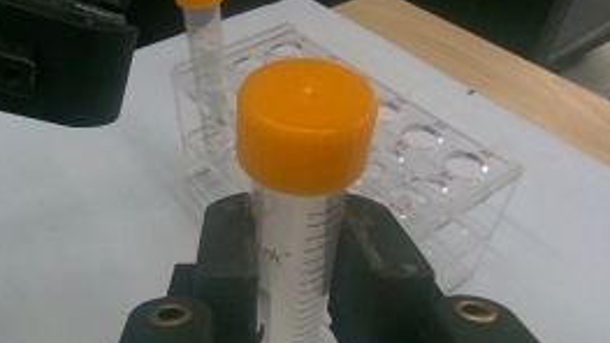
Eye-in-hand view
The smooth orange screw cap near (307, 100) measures two centimetres across.
